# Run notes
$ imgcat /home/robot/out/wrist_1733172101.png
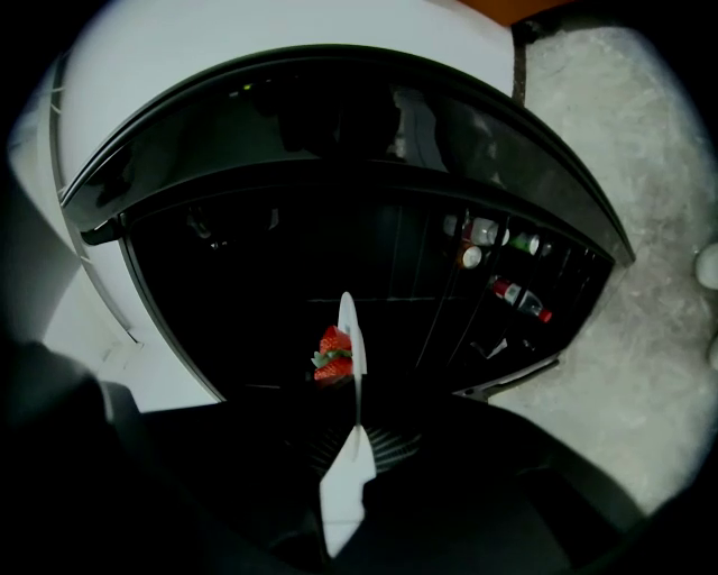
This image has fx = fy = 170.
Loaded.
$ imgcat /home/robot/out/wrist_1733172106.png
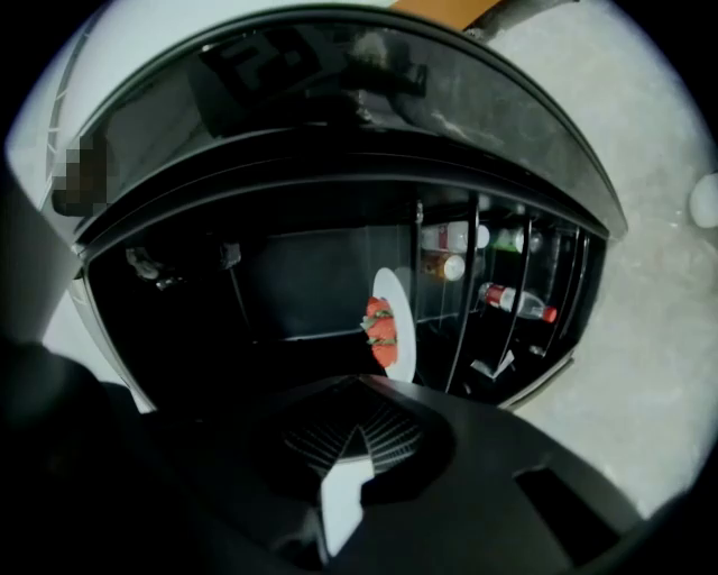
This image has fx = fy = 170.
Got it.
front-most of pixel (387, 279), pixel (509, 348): Pixel (387, 279).
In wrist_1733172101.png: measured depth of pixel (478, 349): 0.352 metres.
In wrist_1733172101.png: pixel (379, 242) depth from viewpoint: 0.405 metres.
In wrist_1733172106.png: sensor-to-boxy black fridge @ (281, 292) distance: 0.389 metres.
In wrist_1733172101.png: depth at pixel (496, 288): 0.435 metres.
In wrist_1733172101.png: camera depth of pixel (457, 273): 0.467 metres.
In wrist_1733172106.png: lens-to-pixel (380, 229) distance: 0.366 metres.
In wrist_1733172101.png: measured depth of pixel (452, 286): 0.477 metres.
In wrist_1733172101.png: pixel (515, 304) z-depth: 0.270 metres.
